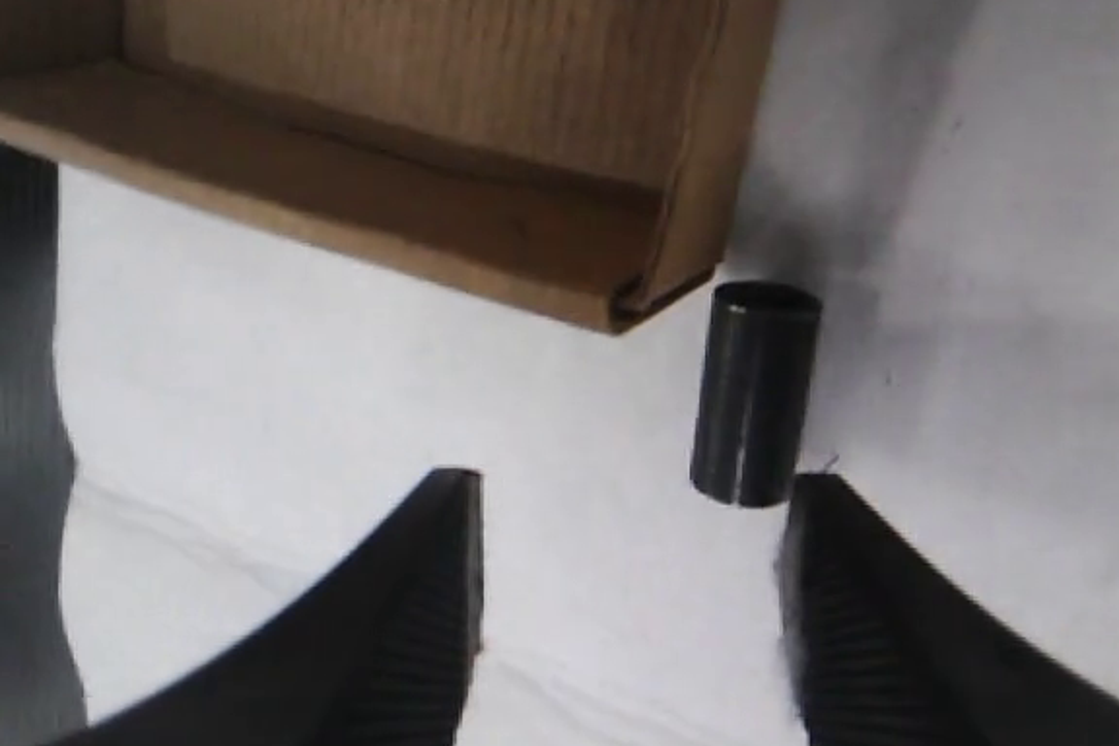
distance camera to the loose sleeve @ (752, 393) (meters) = 0.158
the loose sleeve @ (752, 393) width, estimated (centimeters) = 1.8
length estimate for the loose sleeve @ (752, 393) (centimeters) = 3.9
